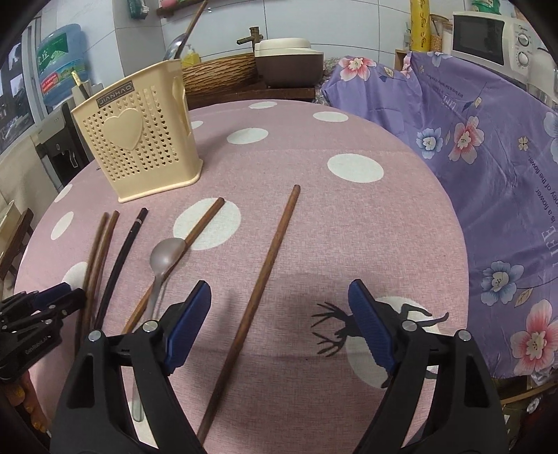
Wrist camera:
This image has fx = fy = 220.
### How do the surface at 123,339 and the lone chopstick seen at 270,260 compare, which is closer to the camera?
The surface at 123,339 is in front.

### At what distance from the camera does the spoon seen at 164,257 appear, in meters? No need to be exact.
It's 0.16 m away.

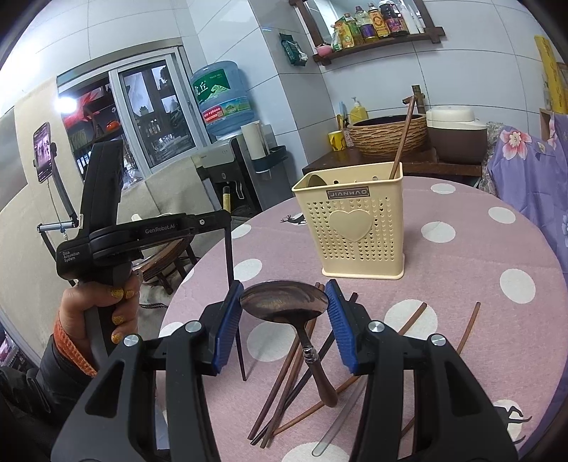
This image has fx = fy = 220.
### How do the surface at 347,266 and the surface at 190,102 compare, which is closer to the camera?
The surface at 347,266 is in front.

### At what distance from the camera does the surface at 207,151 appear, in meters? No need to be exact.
It's 1.03 m away.

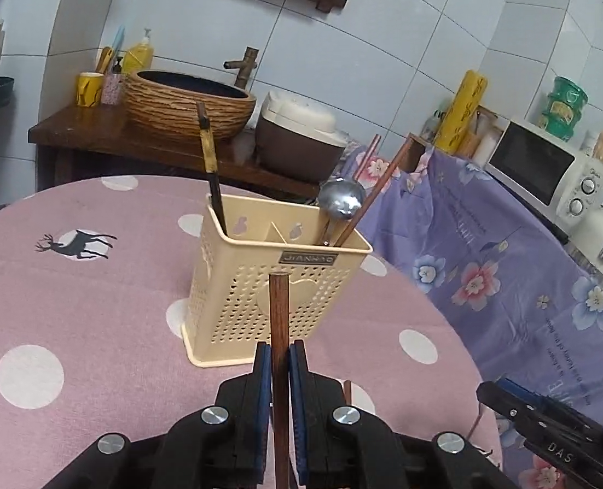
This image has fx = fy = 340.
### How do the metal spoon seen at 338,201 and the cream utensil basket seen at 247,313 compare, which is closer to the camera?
The cream utensil basket is in front.

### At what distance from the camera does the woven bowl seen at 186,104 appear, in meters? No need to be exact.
It's 0.71 m away.

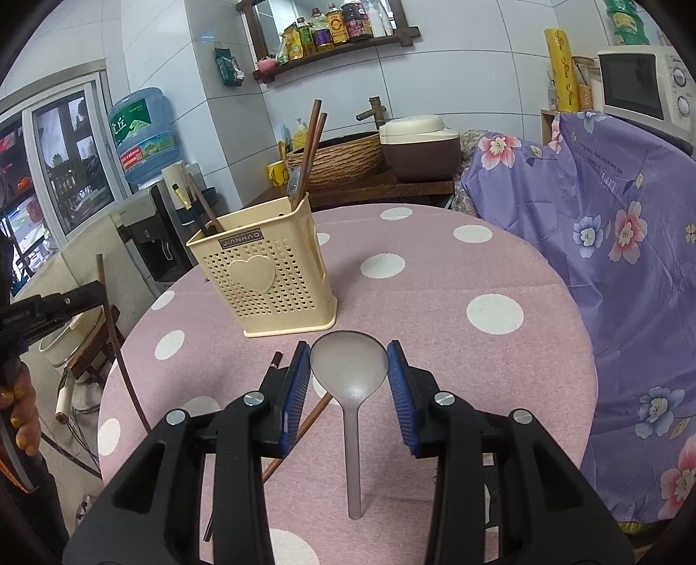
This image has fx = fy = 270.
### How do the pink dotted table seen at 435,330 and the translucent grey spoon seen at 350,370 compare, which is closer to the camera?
The translucent grey spoon is in front.

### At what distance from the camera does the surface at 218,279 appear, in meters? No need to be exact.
It's 0.29 m away.

